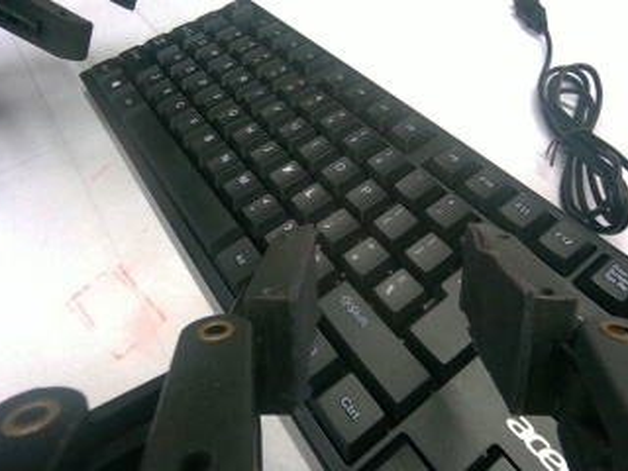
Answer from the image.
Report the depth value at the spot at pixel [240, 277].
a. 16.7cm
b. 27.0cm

a

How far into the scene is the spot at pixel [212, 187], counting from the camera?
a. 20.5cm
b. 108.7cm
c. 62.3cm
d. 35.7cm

a

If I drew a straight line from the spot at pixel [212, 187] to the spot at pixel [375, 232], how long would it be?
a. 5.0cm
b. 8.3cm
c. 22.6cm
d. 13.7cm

b

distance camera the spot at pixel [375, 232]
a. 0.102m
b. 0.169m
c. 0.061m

b

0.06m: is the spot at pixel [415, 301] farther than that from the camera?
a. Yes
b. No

a

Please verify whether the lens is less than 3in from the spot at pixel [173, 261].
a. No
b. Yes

a

